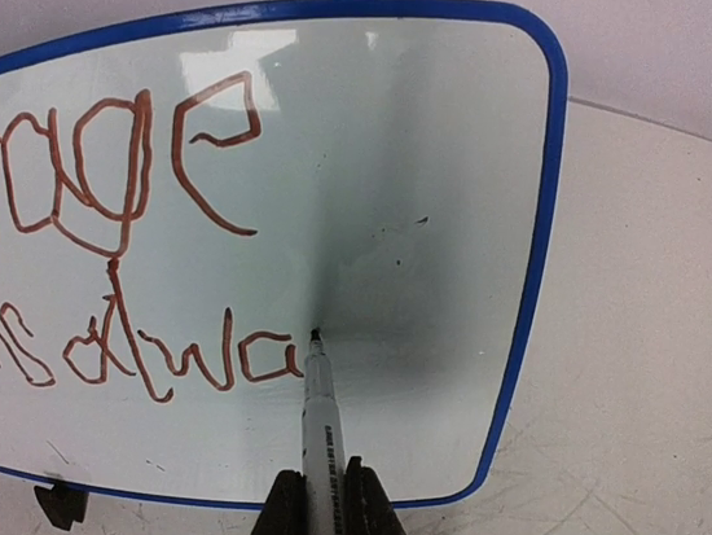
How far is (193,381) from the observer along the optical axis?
0.517 ft

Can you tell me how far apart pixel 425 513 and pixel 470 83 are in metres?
0.212

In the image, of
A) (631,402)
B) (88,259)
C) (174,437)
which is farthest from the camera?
(631,402)

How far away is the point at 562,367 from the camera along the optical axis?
266mm

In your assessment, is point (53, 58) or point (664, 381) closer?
point (53, 58)

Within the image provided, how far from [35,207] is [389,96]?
0.391ft

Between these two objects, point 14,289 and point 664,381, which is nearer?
point 14,289

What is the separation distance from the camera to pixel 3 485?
7.96 inches

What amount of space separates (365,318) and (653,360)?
0.808ft

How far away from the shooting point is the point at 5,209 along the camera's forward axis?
121 mm

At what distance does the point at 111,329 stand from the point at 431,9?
0.148m

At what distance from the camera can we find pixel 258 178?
0.123m

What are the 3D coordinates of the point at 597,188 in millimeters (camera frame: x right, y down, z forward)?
(214, -69, 352)

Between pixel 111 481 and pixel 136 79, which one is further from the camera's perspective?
pixel 111 481

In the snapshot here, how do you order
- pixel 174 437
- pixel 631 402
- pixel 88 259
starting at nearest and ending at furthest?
1. pixel 88 259
2. pixel 174 437
3. pixel 631 402

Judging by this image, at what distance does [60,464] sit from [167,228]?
16.2 centimetres

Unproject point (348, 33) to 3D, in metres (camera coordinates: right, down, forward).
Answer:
(-0.001, -0.061, 0.105)

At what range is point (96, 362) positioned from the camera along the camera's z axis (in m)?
0.152

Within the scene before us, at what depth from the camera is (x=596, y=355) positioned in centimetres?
27.0

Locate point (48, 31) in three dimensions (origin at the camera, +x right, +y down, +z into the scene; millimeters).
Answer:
(-424, -333, 458)

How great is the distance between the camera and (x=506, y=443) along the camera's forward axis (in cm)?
24.0

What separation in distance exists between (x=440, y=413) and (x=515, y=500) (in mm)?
107

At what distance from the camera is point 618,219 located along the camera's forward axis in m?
0.334
